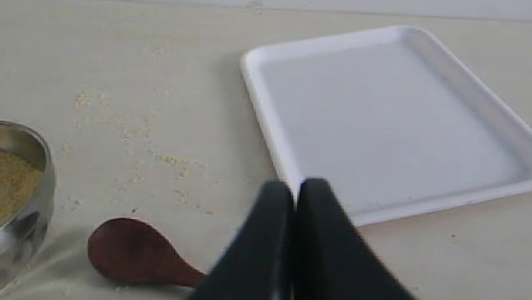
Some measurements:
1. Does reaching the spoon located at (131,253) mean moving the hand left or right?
Left!
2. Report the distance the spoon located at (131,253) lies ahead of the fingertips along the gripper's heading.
About 21.0 centimeters, forward only.
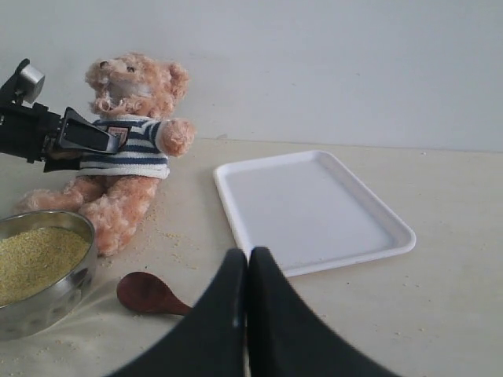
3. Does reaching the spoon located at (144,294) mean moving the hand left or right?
Left!
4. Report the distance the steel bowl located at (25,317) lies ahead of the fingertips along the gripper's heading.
About 15.1 centimeters, forward only.
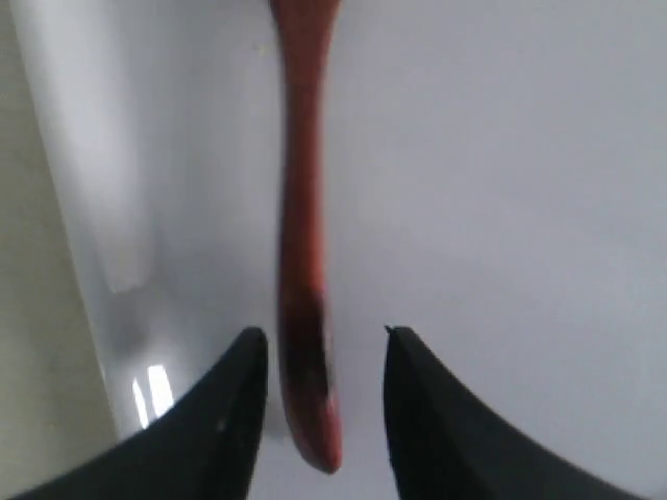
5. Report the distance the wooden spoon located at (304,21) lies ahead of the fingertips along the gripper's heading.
About 2.9 centimeters, forward only.
